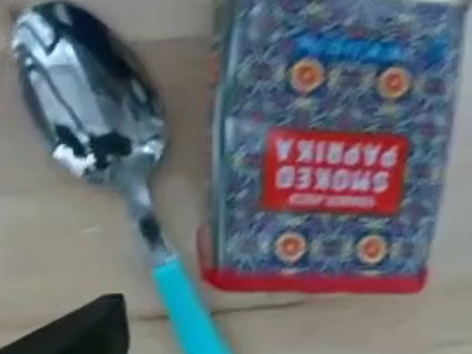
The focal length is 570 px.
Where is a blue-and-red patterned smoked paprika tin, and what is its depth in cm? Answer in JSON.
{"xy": [337, 54], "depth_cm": 14.0}
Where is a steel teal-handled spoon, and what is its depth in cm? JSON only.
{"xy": [91, 94], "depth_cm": 16.2}
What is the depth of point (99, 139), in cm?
17.0
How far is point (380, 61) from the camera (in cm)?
14.2
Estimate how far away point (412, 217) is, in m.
0.155
